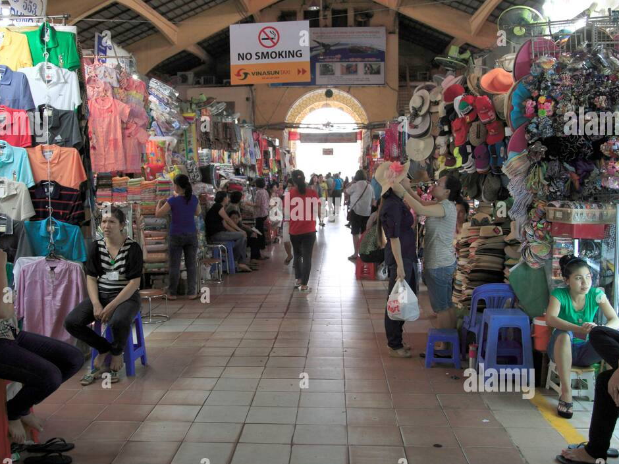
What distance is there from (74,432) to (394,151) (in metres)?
7.24

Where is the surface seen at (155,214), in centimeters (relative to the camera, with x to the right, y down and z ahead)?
(-178, -20, 687)

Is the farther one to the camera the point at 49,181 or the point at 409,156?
the point at 409,156

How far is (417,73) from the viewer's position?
886 inches

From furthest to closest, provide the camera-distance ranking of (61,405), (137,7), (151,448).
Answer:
(137,7) → (61,405) → (151,448)

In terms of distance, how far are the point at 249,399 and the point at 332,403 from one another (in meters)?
0.51

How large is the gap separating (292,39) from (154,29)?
7.68 meters

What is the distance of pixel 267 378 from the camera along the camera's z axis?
4.03 meters

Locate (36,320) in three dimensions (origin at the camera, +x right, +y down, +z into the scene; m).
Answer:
(-2.04, 0.66, 4.41)

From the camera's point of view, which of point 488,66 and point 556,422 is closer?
point 556,422

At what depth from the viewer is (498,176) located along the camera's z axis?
16.1ft

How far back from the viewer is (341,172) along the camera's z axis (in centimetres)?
2670

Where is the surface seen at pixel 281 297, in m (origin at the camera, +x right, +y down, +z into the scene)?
(-0.32, 0.76, 6.88)

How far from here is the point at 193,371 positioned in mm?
4178

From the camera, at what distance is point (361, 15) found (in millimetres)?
20960

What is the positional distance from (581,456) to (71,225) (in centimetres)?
381

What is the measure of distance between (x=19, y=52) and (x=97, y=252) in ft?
6.26

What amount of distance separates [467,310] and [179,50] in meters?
13.3

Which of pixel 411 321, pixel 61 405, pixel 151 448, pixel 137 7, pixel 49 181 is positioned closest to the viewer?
pixel 151 448

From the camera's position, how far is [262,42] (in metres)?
9.02

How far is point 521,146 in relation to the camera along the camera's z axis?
391 cm

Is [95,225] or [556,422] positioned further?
[95,225]

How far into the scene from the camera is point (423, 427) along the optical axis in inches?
125
